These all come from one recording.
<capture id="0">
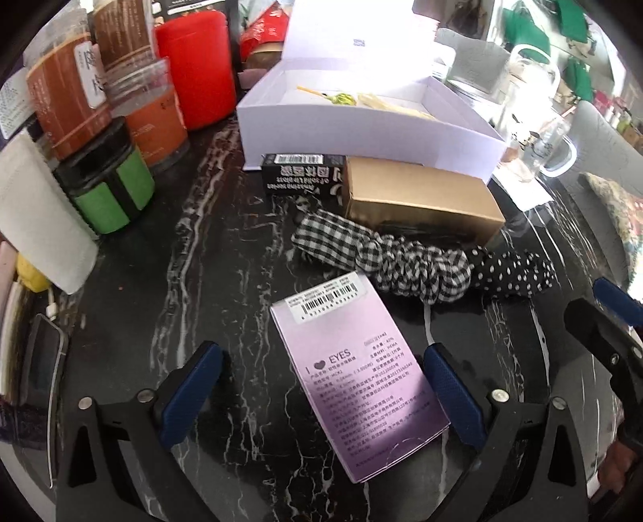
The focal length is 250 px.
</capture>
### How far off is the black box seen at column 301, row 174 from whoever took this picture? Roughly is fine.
157 millimeters

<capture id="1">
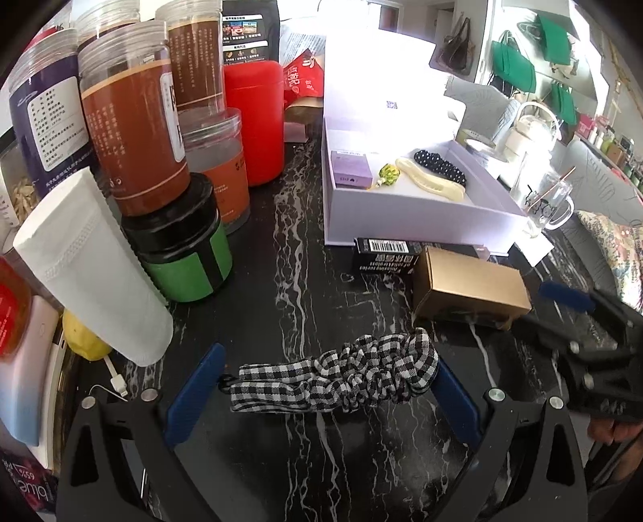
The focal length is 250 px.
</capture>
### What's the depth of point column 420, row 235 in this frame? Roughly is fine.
217 millimeters

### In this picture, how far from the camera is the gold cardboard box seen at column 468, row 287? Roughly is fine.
155 millimeters

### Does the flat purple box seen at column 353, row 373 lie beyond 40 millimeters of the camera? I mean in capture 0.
yes

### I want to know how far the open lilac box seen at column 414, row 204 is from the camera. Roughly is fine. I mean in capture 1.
191 millimeters

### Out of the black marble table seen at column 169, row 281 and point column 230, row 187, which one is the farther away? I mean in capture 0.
point column 230, row 187

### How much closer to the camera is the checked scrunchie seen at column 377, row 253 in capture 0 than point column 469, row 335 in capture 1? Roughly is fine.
55 millimeters

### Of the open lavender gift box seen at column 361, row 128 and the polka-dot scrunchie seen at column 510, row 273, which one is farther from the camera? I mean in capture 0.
the open lavender gift box

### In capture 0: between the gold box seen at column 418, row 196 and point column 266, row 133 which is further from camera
point column 266, row 133

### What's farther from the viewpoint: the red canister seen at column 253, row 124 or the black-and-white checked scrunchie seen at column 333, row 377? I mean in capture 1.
the red canister

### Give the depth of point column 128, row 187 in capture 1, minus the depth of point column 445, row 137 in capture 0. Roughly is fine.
-45 millimeters

